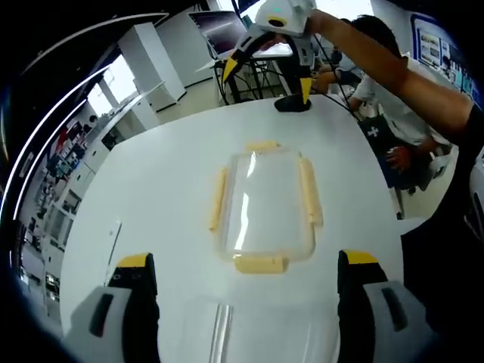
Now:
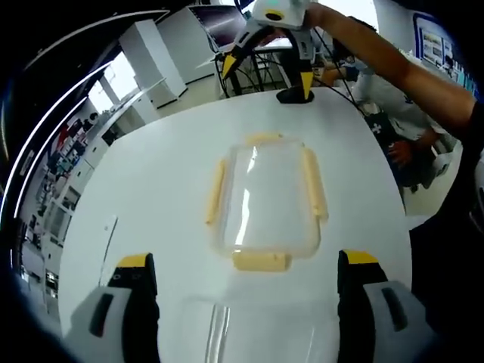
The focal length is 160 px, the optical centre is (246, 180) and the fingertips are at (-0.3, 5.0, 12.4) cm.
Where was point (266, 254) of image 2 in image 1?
[265, 258]
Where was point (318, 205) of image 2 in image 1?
[313, 212]
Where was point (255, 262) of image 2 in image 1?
[255, 265]
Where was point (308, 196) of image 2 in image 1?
[305, 203]
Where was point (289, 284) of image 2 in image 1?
[287, 286]
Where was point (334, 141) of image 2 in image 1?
[331, 150]
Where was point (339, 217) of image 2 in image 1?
[334, 223]
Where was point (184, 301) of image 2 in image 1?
[187, 302]
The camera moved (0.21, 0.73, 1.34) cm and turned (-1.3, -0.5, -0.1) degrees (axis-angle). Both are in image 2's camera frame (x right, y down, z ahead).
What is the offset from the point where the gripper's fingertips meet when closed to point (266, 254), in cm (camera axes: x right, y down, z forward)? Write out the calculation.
Match in image 1: (265, 258)
Lens distortion: small
Corrected for the turn = (265, 258) rotated by (1.3, 0.5, 0.1) degrees = (266, 254)
Parallax in x = 266 - 266 = 0 px, too small to triangulate
Depth ~ 17.1 cm
Right of the camera ~ 2.4 cm
Down from the camera ~ 8.5 cm
From the fingertips = (right, down, depth) - fingertips = (2.4, 8.5, 17.1) - (-0.3, 5.0, 12.4) = (2.7, 3.5, 4.7) cm
Between the fingers? no
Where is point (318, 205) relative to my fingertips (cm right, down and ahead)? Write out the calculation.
Match in image 1: (313, 212)
Lens distortion: small
Corrected for the turn = (313, 212) rotated by (1.3, 0.5, 0.1) degrees = (314, 208)
Parallax in x = 314 - 318 = -4 px, too small to triangulate
Depth ~ 18.4 cm
Right of the camera ~ 9.0 cm
Down from the camera ~ 3.1 cm
From the fingertips = (right, down, depth) - fingertips = (9.0, 3.1, 18.4) - (-0.3, 5.0, 12.4) = (9.3, -1.9, 6.0) cm
Between the fingers? no
